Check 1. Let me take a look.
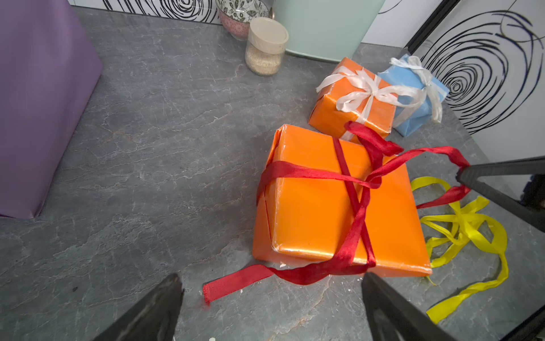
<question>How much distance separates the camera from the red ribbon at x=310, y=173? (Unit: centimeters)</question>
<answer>Approximately 20.2 cm.</answer>
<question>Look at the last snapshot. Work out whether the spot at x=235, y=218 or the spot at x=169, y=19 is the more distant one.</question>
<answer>The spot at x=169, y=19.</answer>
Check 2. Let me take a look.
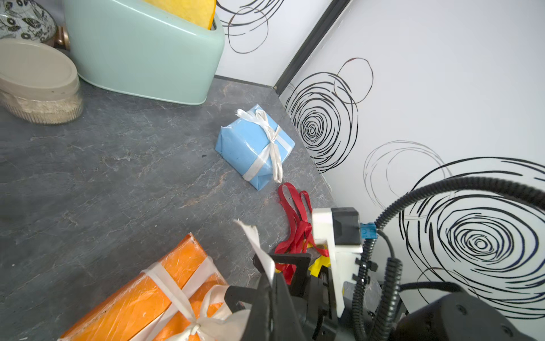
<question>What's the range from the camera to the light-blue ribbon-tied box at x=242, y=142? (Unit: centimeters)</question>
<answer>Approximately 38.4 cm.</answer>
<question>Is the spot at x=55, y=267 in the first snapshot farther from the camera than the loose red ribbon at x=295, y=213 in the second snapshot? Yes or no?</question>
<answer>No.</answer>
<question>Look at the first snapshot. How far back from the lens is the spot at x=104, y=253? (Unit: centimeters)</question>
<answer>Approximately 22.5 cm.</answer>
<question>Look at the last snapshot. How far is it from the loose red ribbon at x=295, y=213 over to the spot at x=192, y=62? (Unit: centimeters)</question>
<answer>Approximately 36.0 cm.</answer>
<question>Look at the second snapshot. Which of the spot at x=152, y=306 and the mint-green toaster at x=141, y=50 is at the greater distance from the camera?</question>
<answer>The mint-green toaster at x=141, y=50.</answer>
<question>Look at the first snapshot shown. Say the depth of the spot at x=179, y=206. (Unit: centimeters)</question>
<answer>Approximately 26.8 cm.</answer>
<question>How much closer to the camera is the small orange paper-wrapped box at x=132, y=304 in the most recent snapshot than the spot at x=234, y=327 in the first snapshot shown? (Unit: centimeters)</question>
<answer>4.0 cm.</answer>
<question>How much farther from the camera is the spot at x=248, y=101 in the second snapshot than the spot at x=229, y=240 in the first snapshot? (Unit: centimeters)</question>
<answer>32.3 cm.</answer>
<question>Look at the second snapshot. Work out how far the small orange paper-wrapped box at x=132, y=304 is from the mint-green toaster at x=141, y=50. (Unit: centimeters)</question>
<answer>Approximately 33.2 cm.</answer>
